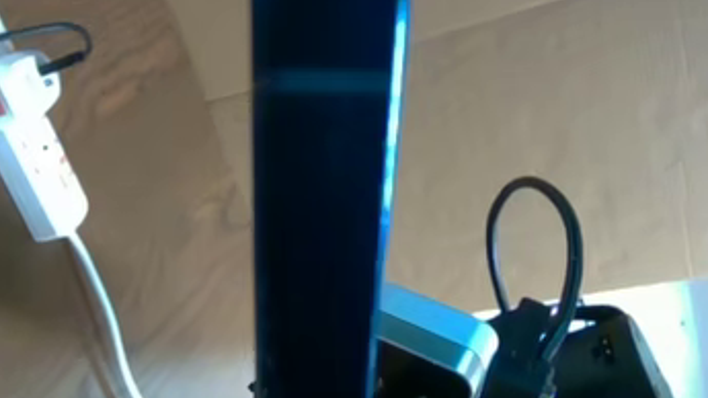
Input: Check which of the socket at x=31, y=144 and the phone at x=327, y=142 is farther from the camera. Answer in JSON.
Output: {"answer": "socket"}
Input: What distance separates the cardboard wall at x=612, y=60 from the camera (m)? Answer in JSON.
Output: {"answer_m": 0.83}
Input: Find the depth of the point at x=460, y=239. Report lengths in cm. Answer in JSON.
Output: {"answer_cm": 97}
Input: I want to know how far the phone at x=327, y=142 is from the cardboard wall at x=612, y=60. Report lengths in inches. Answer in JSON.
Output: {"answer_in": 34}
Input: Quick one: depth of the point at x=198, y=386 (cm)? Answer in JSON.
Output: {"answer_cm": 74}
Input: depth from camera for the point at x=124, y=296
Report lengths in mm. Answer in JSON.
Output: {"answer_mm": 646}
